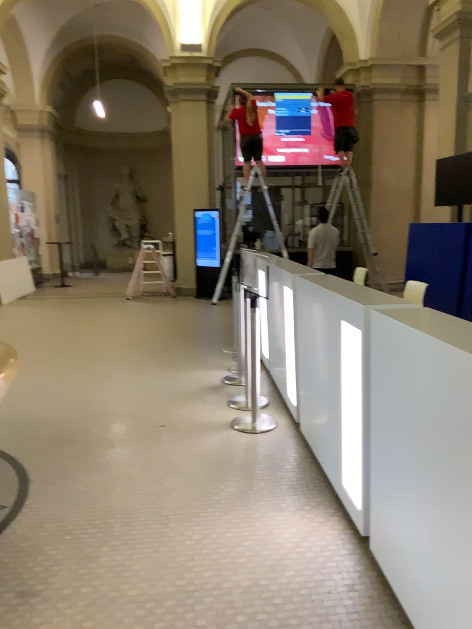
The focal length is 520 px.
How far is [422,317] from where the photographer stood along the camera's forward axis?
182 cm

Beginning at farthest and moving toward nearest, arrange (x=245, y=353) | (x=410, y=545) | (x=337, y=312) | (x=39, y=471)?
(x=245, y=353)
(x=39, y=471)
(x=337, y=312)
(x=410, y=545)

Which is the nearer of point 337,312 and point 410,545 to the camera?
point 410,545

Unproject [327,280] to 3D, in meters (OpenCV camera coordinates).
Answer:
(0.50, -0.18, 2.89)

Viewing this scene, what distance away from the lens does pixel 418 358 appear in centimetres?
165

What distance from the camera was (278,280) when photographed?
4.07m

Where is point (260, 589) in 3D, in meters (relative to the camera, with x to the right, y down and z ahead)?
(0.10, 1.15, 2.17)

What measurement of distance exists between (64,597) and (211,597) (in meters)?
0.61

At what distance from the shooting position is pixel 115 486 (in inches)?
119

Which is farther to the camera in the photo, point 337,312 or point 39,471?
point 39,471

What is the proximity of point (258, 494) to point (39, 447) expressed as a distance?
158cm

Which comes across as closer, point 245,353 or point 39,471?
point 39,471

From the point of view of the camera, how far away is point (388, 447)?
1.98m

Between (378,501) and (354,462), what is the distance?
0.30 m

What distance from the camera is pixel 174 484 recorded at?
3.04 metres

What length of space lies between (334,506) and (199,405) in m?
1.78

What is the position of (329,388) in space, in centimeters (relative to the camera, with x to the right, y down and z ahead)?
(49, 40, 279)

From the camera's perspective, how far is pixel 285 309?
12.8 ft

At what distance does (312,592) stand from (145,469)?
1.40 meters

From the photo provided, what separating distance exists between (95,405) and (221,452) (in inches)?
54.7

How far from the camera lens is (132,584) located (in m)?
2.21

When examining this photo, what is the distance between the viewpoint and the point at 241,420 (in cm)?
401

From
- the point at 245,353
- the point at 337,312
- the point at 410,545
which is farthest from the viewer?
the point at 245,353
